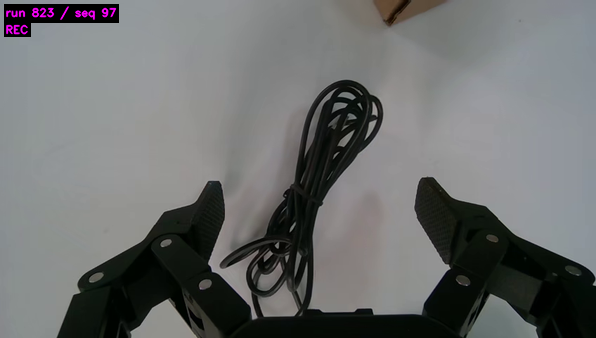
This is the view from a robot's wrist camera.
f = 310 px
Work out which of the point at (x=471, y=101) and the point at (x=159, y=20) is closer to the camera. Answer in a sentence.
The point at (x=159, y=20) is closest.
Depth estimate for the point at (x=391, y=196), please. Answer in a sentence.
It's 7.4 inches away.
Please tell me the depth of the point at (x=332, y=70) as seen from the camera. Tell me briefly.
Depth: 7.3 inches.
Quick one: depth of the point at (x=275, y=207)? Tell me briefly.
6.9 inches from the camera.
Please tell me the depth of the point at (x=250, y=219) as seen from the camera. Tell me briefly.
Estimated at 6.7 inches.
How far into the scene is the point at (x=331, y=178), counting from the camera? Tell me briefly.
About 6.5 inches.
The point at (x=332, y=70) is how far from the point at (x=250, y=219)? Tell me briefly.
roughly 4.0 inches
